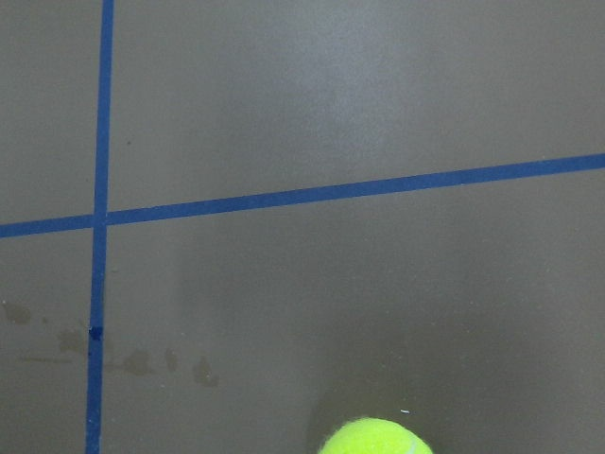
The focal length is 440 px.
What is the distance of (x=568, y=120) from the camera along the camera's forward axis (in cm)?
29.4

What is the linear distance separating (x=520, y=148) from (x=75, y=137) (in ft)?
1.041

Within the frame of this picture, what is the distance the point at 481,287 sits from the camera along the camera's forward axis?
0.275 metres

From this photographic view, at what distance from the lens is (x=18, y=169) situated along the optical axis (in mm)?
323

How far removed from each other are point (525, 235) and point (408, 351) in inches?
4.15

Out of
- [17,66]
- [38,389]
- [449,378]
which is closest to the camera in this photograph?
[449,378]

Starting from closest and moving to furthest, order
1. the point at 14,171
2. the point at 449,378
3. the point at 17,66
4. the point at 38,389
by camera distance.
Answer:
the point at 449,378 → the point at 38,389 → the point at 14,171 → the point at 17,66

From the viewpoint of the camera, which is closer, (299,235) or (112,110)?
(299,235)

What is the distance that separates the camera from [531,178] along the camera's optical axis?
0.287 metres

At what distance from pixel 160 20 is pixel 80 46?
6.6cm

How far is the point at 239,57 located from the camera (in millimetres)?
327

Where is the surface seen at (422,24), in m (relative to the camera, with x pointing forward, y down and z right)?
(0.320, -0.148, 0.088)

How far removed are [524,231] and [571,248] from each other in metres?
0.030

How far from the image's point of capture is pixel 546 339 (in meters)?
0.265

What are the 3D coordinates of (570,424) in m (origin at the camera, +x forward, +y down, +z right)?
(0.253, 0.116, 0.157)

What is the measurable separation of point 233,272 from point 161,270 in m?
0.050

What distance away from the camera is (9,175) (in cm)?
32.2

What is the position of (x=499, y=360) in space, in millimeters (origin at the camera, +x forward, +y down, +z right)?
(264, 82, 120)

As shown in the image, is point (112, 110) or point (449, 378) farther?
point (112, 110)

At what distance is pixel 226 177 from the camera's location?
0.306 metres

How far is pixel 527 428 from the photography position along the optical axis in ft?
0.836

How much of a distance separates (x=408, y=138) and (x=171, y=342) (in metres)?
0.210

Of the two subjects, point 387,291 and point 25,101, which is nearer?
point 387,291
